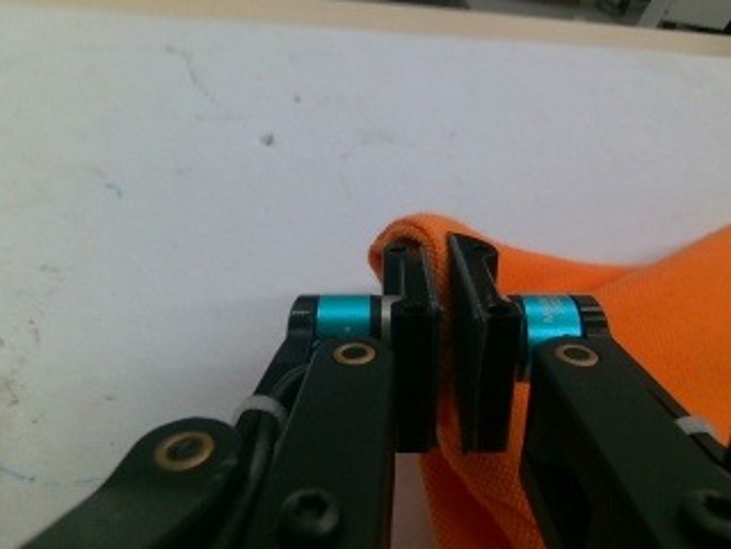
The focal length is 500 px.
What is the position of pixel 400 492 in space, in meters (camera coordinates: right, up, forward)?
(0.008, -0.048, 0.108)

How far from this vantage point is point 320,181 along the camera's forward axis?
0.613 ft

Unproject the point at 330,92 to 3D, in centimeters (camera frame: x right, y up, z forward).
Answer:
(-1.6, 8.2, 22.4)

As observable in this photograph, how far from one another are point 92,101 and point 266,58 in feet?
0.257

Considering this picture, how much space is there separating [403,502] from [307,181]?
4.67 inches

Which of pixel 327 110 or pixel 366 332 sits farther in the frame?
pixel 327 110

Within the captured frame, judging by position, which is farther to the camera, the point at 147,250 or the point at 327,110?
the point at 327,110

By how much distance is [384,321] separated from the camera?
0.280ft

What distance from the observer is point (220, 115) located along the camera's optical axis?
19.8 cm

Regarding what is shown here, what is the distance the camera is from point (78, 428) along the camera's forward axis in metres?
0.117

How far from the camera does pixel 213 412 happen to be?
12.6cm

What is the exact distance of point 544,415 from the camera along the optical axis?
0.071 metres

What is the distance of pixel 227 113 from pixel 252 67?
3.7cm

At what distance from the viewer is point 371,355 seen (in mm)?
74

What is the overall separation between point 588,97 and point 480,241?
22.7 centimetres

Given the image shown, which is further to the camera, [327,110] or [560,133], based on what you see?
[560,133]

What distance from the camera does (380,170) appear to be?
0.198 m

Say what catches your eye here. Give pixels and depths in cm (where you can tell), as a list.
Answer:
- orange cloth [729,307]
- wooden bench [547,26]: 34.0 cm
- white mat [133,172]: 16.9 cm
